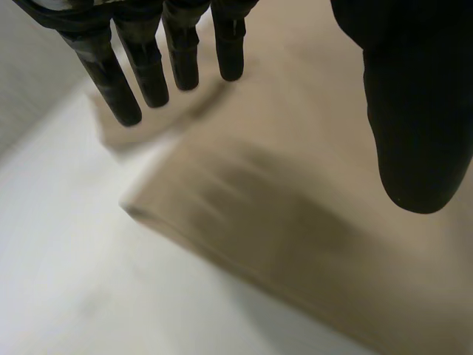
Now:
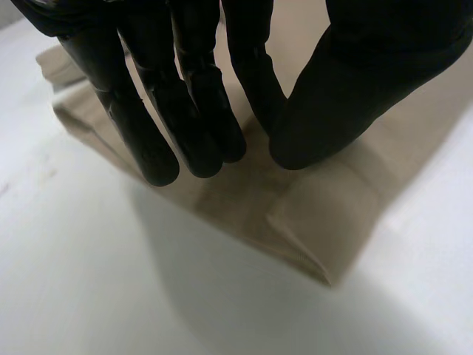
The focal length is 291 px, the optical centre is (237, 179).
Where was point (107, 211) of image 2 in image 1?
[195, 299]
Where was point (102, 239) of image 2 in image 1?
[199, 327]
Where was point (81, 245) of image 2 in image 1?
[183, 335]
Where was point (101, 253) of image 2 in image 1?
[202, 339]
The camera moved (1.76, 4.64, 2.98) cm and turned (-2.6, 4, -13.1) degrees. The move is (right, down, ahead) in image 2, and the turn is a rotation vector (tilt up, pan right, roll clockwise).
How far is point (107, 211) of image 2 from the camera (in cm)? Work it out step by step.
In image 1: (195, 299)
Lens distortion: small
Corrected for the turn = (195, 299) rotated by (2.6, -4, 13.1) degrees = (150, 271)
Disparity in y = 271 - 211 = 60 px
Pixels from centre = 271 - 179 = 92 px
Depth = (focal length × move down - pixels from centre × move ahead) / disparity = (291 × 4.64 - 92 × 2.98) / 60 = (1350.24 - 274.16) / 60 = 1076.08 / 60 = 17.9 cm
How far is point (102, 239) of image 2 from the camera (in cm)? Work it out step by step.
In image 1: (199, 327)
Lens distortion: small
Corrected for the turn = (199, 327) rotated by (2.6, -4, 13.1) degrees = (148, 298)
Disparity in y = 298 - 239 = 59 px
Pixels from centre = 298 - 179 = 119 px
Depth = (focal length × move down - pixels from centre × move ahead) / disparity = (291 × 4.64 - 119 × 2.98) / 59 = (1350.24 - 354.62) / 59 = 995.62 / 59 = 16.9 cm
